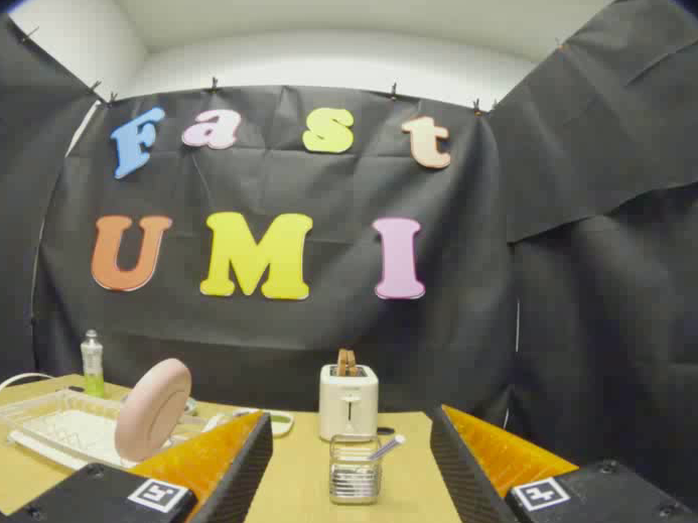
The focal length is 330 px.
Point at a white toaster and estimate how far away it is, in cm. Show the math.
Pixel: (347, 391)
Edges: (319, 402), (377, 402)
Size in pixels = 377 - 319 = 58 px
Physical size ≈ 11.6 cm
Distance = focal length · physical size / size in pixels = 330 · 11.6 / 58 = 66.0 cm
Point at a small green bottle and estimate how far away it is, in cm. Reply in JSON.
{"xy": [92, 351], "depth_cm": 59.7}
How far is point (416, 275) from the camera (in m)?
1.033
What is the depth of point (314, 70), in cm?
110.8
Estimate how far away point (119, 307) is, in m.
0.869
